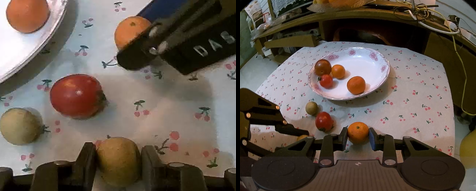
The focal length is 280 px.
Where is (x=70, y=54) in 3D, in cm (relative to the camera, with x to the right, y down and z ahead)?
(-3.8, -3.3, 21.7)

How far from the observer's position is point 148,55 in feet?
0.557

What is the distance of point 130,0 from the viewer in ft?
0.809

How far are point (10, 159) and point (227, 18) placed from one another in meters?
0.158

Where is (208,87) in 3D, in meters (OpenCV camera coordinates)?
(0.067, -0.006, 0.196)

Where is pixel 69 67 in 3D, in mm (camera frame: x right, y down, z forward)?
(-37, -22, 211)

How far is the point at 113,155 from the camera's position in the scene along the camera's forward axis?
143 millimetres

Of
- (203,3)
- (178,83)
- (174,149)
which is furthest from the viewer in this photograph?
(178,83)

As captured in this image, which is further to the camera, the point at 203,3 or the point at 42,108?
the point at 42,108

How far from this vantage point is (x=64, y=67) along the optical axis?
211mm

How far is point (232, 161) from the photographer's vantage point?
16.7cm

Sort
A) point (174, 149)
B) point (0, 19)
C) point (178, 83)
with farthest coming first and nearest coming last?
point (0, 19) → point (178, 83) → point (174, 149)

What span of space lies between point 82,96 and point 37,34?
0.082m

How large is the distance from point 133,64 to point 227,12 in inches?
3.82

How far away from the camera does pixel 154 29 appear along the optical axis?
14.7cm

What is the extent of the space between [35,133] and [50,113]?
2.3 cm

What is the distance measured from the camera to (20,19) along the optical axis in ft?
0.662

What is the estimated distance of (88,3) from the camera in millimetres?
247

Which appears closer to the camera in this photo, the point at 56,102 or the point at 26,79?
the point at 56,102

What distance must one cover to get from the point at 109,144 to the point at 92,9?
0.469 feet

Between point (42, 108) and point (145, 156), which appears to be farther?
point (42, 108)

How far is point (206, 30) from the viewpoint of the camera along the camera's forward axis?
0.334 ft

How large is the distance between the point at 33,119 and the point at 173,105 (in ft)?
0.317
